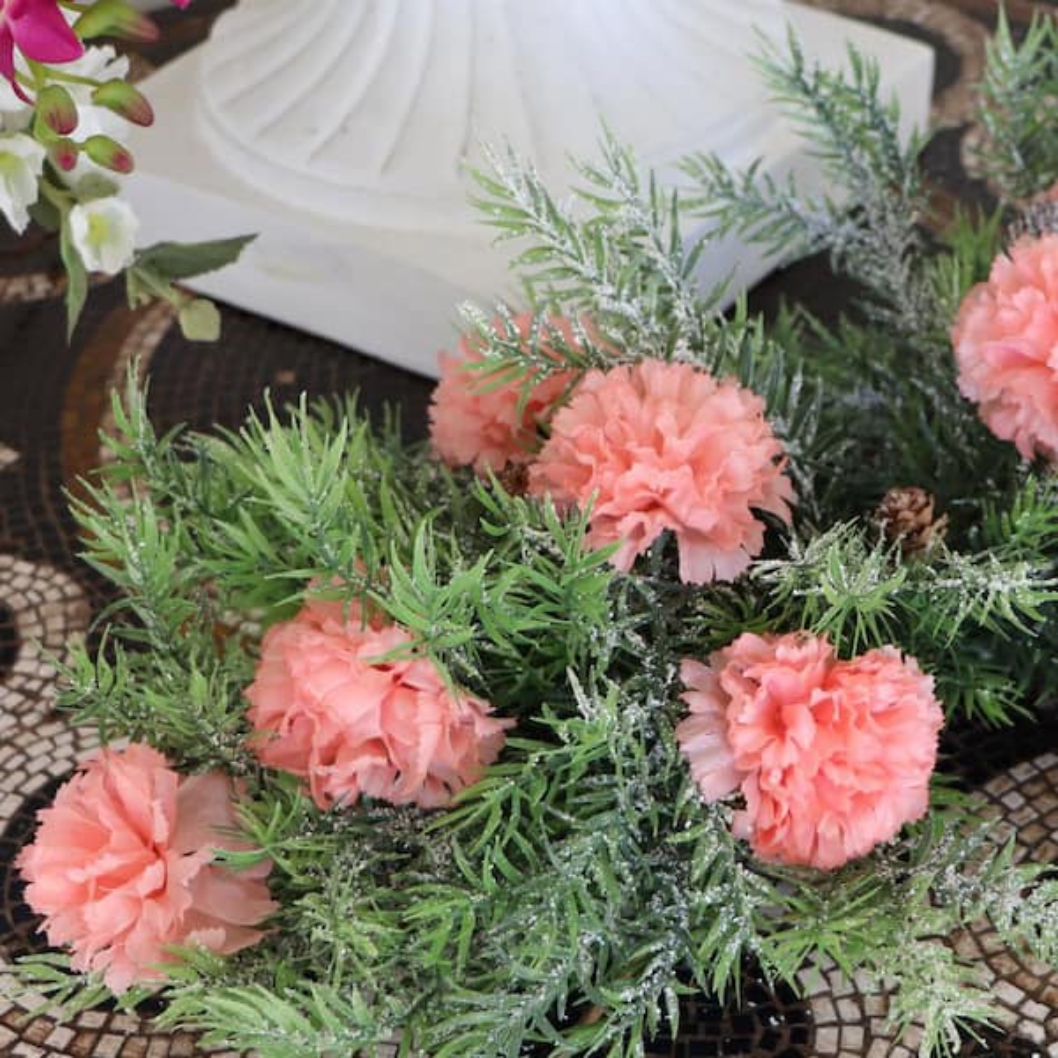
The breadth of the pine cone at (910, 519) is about 2.2 cm.
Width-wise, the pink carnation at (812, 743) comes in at 7.5 cm.
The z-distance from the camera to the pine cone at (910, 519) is 71.7 cm.
